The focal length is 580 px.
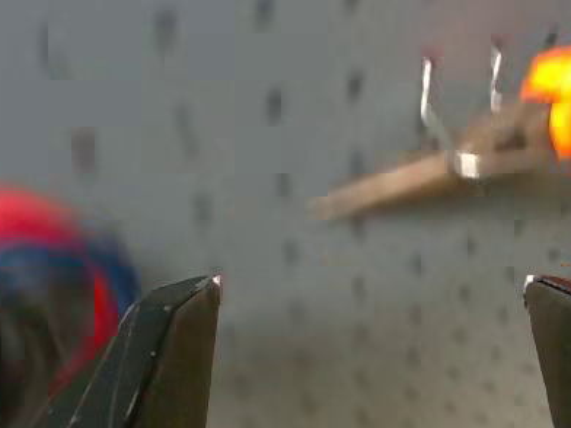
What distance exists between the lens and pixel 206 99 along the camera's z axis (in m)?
0.148

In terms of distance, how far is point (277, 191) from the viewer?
0.169 m

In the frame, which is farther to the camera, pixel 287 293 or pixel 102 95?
pixel 287 293

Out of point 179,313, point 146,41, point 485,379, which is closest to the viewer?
point 179,313

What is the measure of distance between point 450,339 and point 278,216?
11.2cm

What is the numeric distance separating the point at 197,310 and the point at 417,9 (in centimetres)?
11.0

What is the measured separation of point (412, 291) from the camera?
214 millimetres

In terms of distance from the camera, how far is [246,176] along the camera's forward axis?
163 millimetres

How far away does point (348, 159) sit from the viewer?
0.567 ft

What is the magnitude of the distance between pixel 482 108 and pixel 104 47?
0.374 feet

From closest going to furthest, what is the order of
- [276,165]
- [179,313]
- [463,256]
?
1. [179,313]
2. [276,165]
3. [463,256]

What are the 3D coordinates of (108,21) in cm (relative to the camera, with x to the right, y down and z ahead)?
(-3.8, -4.2, 13.1)

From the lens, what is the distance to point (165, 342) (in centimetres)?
7.5

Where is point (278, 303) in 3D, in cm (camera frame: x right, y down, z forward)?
(-0.2, 3.0, 18.9)

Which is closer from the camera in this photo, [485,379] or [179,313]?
[179,313]

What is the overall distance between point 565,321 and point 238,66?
0.097 m

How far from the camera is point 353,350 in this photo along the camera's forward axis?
21.6cm

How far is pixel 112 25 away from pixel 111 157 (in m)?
0.031

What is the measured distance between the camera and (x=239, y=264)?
0.576 feet

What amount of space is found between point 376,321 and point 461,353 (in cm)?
6.0

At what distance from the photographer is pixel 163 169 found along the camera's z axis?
15.1 centimetres

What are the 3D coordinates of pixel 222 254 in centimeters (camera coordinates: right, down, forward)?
(-1.8, 1.2, 17.1)

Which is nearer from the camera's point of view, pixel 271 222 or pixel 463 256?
pixel 271 222
